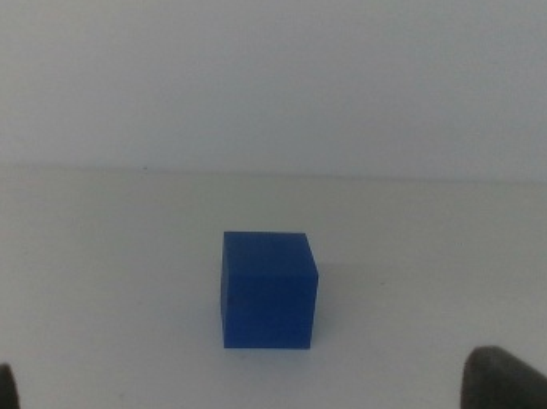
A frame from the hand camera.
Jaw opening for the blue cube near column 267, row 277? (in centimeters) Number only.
5.1
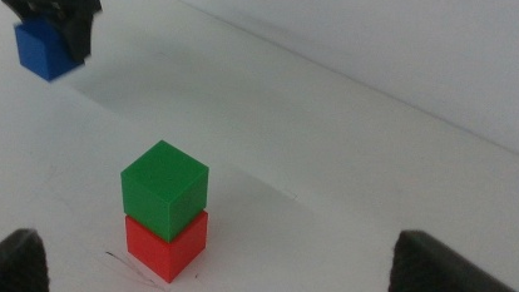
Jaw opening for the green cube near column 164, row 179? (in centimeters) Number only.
7.1
